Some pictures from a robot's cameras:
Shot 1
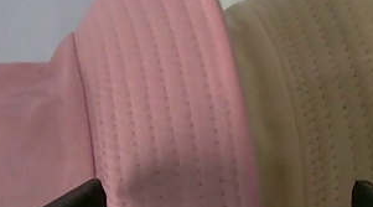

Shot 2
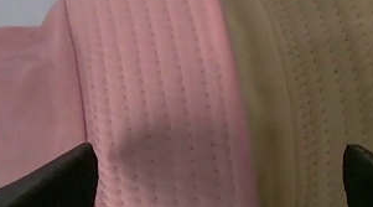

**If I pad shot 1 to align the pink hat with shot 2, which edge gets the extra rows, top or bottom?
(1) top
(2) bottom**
2

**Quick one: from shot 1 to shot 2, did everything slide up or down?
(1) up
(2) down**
1

